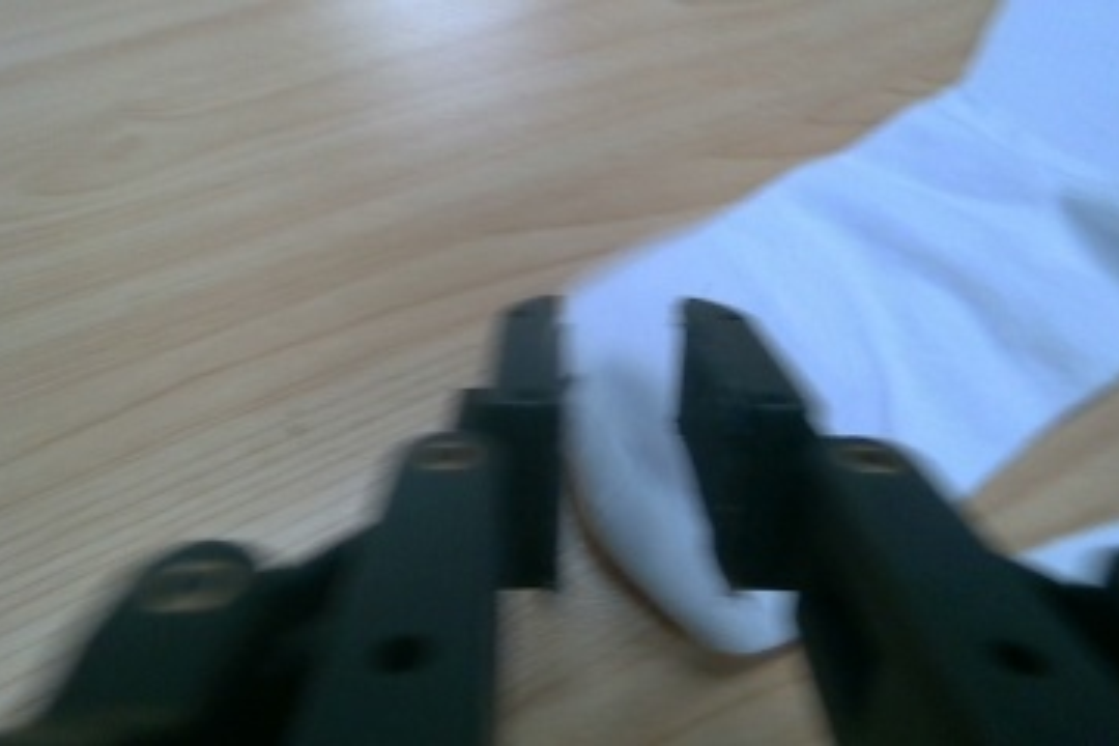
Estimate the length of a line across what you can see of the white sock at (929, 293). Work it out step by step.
Actual size ~ 8.1 cm
Opposite edges: (838, 157), (1028, 442)
Size in the image = sqrt((1028 - 838)**2 + (442 - 157)**2) = 343 px
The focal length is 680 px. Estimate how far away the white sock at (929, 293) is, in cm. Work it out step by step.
Distance from the camera = focal length * actual size / size in the image = 680 * 8.1 / 343 = 16.1 cm
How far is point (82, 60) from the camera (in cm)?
17.6
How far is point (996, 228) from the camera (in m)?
0.16
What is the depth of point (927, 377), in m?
0.15
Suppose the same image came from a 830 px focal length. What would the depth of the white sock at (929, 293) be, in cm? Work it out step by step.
Distance from the camera = focal length * actual size / size in the image = 830 * 8.1 / 343 = 19.6 cm
